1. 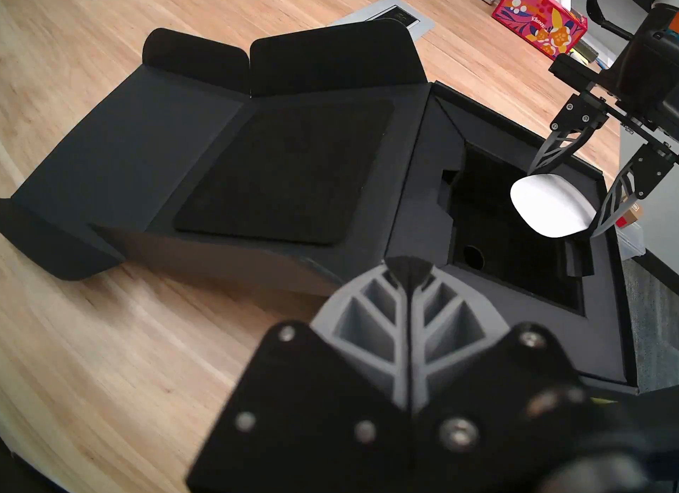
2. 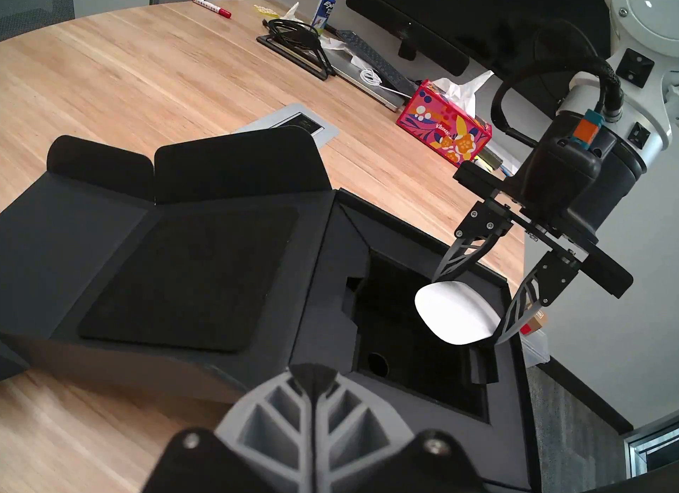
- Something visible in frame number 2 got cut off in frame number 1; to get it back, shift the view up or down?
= up
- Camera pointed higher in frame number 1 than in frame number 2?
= no
